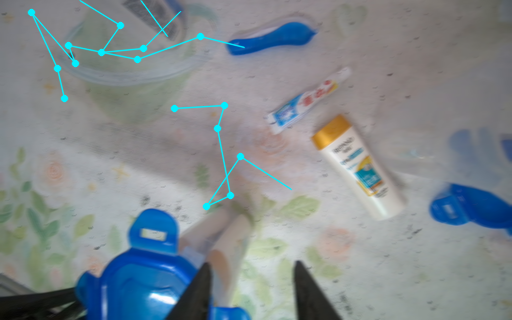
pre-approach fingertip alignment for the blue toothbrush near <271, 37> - 23 mm to the right, then 122 mm up
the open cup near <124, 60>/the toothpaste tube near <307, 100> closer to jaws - the toothpaste tube
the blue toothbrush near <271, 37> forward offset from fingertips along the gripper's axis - 197 mm
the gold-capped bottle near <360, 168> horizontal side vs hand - right
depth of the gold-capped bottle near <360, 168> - 200 mm
